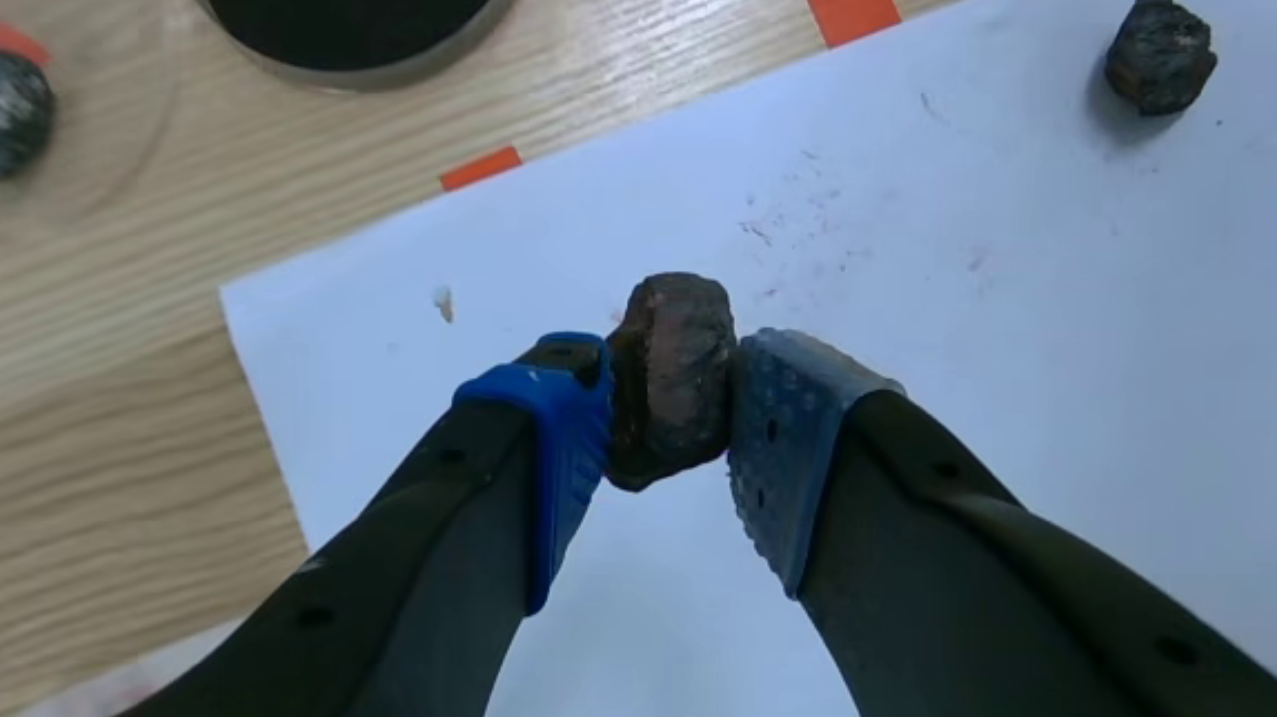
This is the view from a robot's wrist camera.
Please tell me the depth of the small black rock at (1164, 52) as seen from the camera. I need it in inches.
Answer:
7.6 inches from the camera.
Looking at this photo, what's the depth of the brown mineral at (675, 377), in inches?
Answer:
I'd estimate 5.8 inches.
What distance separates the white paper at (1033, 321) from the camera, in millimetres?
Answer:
205 millimetres from the camera.
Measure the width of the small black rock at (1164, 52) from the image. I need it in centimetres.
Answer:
Maybe 2.3 centimetres.
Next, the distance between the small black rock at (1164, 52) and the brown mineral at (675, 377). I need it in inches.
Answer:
Just about 5.6 inches.
